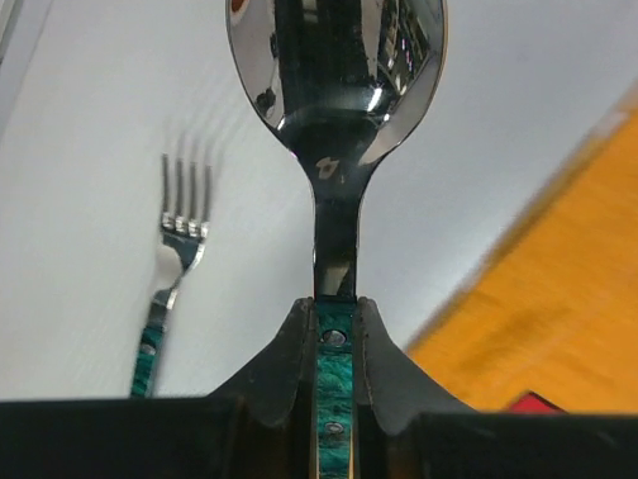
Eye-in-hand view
Let me know the depth of the spoon @ (337, 70). Reply in plain English.
=> The depth is 0.106 meters.
Range to the fork @ (181, 228)? Reply in plain English.
=> About 0.251 meters.
Along the viewing direction, how far away is the surface at (346, 458)? Reply in plain English.
=> It's roughly 0.126 meters from the lens.
Which one is deeper in the image, the surface at (531, 464) or the surface at (542, 62)? Reply in plain English.
=> That's the surface at (542, 62).
Check which of the surface at (298, 385) and the surface at (3, 275) is farther from the camera. Reply in plain English.
=> My answer is the surface at (3, 275).
For the surface at (171, 164) and the surface at (87, 370), whose distance to the camera is larger? Reply in plain English.
=> The surface at (87, 370) is the farther one.
Estimate the true distance between the fork @ (181, 228) and the spoon @ (337, 70). Reply in plain English.
=> It's about 0.165 meters.
